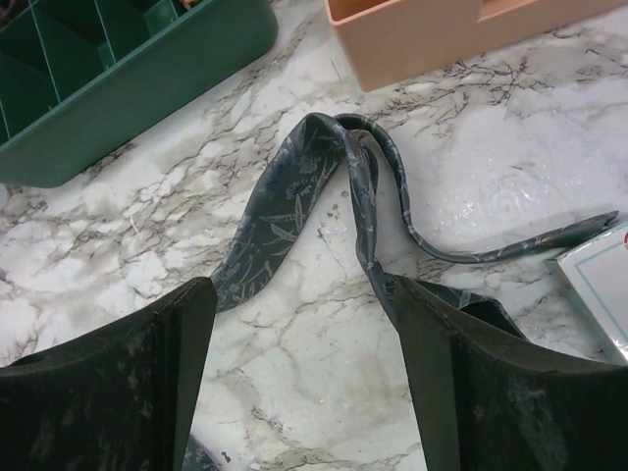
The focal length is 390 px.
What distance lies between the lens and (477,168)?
26.5 cm

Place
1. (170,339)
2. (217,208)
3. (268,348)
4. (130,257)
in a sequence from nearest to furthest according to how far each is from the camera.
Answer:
(170,339)
(268,348)
(217,208)
(130,257)

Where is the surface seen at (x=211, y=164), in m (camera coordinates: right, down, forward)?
(-0.091, -0.064, 0.332)

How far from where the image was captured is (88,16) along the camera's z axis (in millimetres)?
339

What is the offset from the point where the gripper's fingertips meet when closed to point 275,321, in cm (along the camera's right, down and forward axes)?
(-2.7, 4.6, 15.5)

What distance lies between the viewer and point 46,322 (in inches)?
14.89

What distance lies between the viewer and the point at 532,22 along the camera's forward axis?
0.242m

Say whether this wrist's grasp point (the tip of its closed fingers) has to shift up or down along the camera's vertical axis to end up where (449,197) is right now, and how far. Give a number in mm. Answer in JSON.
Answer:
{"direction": "up", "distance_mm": 48}

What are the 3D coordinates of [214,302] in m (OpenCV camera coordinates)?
(-0.040, 0.025, 0.151)

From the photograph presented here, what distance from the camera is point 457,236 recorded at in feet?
0.875

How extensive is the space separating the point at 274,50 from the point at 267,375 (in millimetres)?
266

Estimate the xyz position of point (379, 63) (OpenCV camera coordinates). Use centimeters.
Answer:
(4.2, -11.7, 25.6)

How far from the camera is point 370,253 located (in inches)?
9.02

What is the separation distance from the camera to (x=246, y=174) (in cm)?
32.1

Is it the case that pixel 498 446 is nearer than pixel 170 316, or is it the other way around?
pixel 498 446

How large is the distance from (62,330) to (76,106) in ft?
0.723

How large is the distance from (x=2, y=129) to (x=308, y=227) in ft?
0.947

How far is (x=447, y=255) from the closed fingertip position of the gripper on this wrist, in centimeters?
14.8

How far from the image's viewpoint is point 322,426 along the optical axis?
287 millimetres

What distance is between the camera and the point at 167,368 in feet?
0.340

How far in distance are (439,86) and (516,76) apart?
5.1 cm

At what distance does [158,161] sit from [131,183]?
0.035 metres

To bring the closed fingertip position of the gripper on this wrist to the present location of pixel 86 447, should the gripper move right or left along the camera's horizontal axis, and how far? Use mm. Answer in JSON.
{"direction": "left", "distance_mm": 36}

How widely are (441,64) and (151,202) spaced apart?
0.267 metres

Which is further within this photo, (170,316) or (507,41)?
(507,41)

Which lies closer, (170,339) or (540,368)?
(540,368)

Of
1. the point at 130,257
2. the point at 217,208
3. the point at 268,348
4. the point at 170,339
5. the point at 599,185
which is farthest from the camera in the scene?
the point at 130,257
